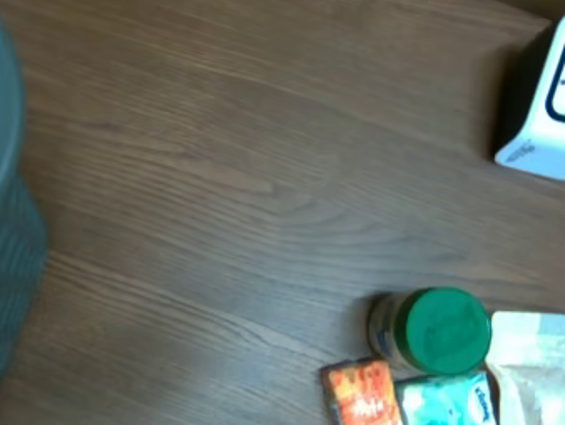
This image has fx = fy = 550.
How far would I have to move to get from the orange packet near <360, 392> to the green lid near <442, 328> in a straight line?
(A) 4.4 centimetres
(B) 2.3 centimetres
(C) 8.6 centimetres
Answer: C
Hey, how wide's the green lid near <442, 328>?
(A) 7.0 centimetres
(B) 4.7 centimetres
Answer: A
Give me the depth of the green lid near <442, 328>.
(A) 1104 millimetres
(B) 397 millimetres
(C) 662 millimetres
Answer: B
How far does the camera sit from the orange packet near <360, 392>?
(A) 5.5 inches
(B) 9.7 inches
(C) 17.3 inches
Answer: C
